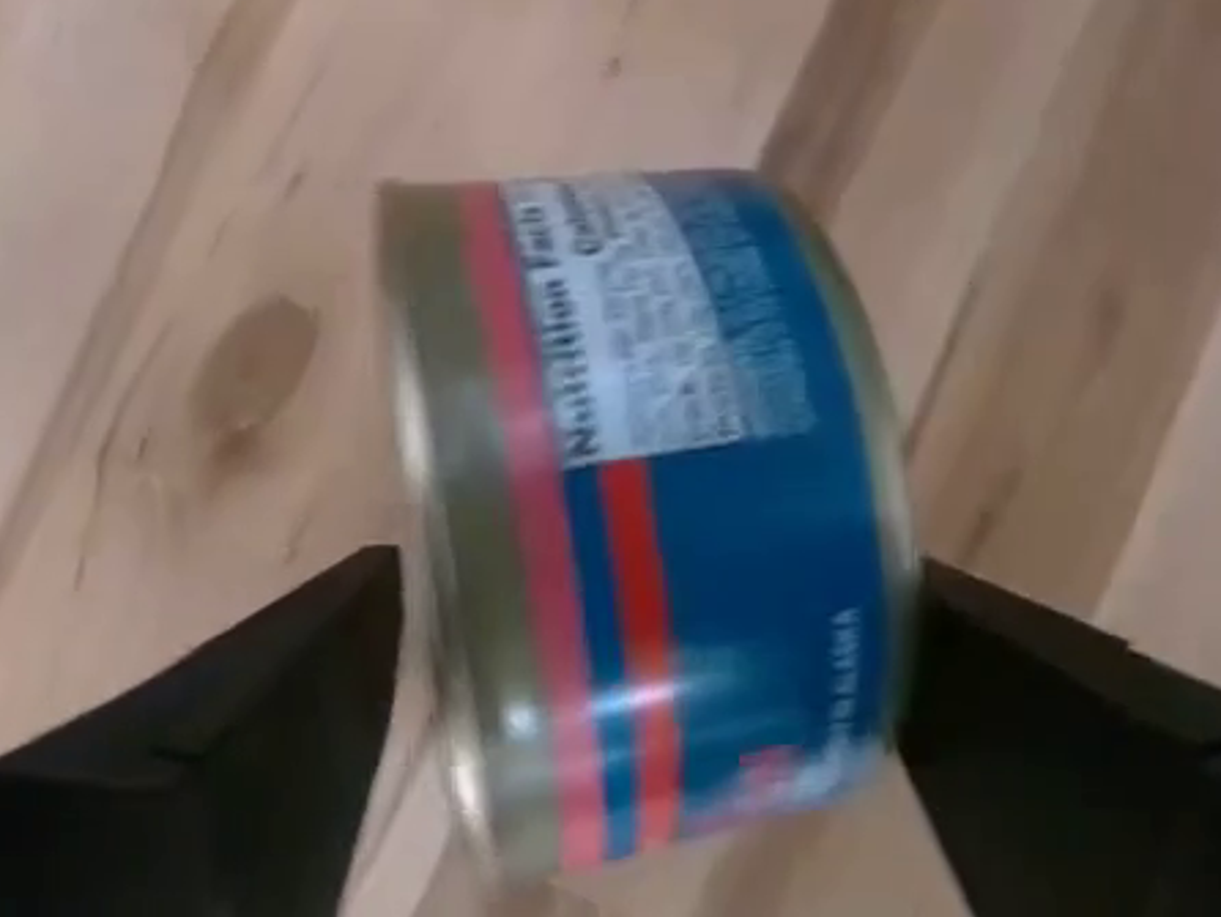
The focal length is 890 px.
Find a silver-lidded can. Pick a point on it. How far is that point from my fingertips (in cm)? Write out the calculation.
Where the fingertips would meet: at (644, 577), depth ~ 10.9 cm
Silver-lidded can: at (666, 562), depth ~ 7.4 cm
Ahead = object depth - fingertip depth = 7.4 - 10.9 = -3.5 cm
Right of the fingertips ~ -0.2 cm
Down from the fingertips ~ -0.7 cm
Total distance = sqrt(ahead**2 + right**2 + down**2) = sqrt((-3.5)**2 + (-0.2)**2 + (-0.7)**2) = 3.6 cm
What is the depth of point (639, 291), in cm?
7.9
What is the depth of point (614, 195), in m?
0.088
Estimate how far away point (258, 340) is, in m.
0.157
